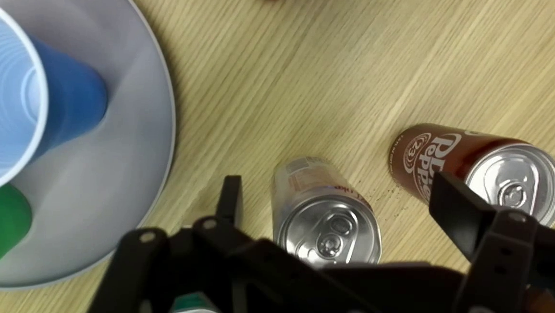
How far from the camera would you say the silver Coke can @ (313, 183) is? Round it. 8 in
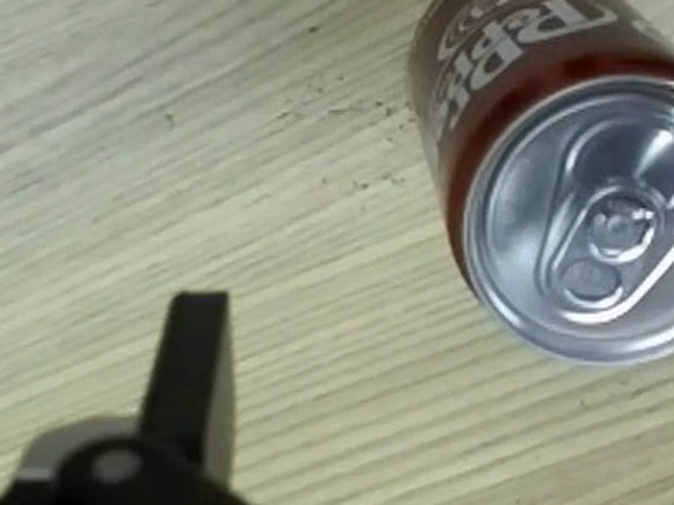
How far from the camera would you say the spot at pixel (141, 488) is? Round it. 4 in
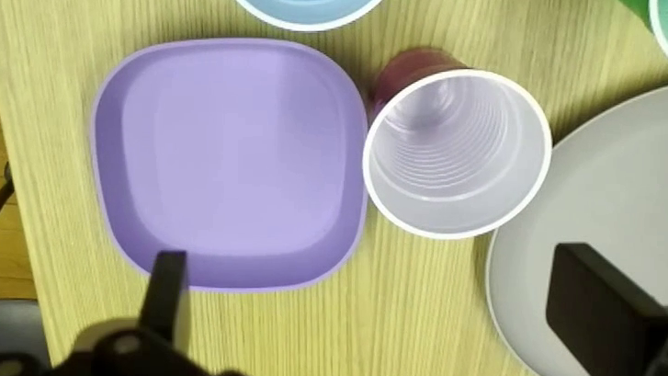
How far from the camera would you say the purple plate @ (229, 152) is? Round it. 18 in
